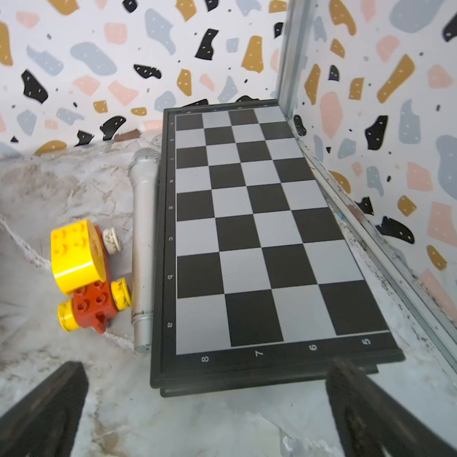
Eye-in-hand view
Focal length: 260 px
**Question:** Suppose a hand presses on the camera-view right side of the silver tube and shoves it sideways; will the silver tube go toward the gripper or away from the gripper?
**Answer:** away from the gripper

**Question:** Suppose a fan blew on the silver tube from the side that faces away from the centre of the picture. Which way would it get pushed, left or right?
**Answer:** right

